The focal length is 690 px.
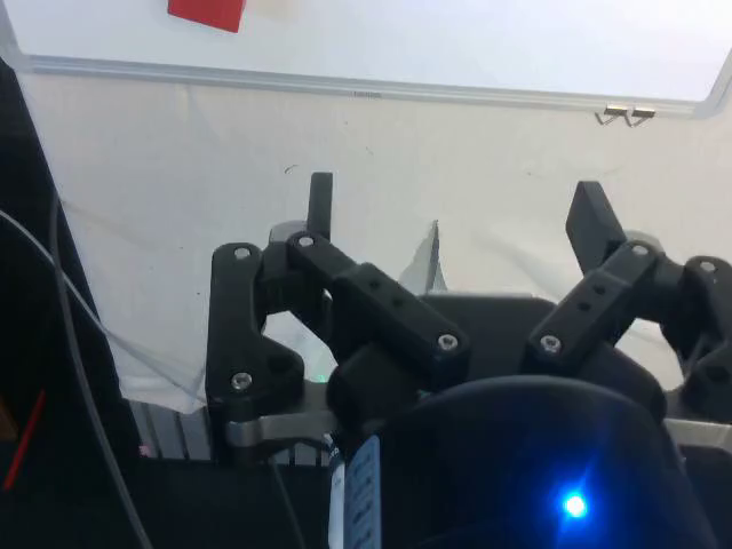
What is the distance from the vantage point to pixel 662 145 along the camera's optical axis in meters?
0.619

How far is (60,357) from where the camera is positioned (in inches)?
46.94

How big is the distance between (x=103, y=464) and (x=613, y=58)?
914mm

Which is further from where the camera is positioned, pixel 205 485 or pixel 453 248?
pixel 205 485

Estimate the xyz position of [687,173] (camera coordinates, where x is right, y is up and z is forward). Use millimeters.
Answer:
(292, 104, 641)

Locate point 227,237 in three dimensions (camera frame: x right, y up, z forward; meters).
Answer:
(-0.146, 0.052, 0.722)

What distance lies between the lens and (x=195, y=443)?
3.397 feet

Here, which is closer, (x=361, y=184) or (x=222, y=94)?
(x=222, y=94)

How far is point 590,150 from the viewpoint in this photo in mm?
624

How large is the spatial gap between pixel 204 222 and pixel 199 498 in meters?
0.510

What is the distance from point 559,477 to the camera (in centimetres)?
10.4

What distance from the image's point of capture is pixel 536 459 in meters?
0.106

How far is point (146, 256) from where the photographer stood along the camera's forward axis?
74.6 cm

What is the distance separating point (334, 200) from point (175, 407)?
1.393 ft

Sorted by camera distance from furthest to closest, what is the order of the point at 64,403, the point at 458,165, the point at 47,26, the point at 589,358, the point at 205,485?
1. the point at 64,403
2. the point at 205,485
3. the point at 458,165
4. the point at 47,26
5. the point at 589,358

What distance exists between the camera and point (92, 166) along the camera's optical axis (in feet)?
2.154

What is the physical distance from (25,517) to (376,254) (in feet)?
2.259
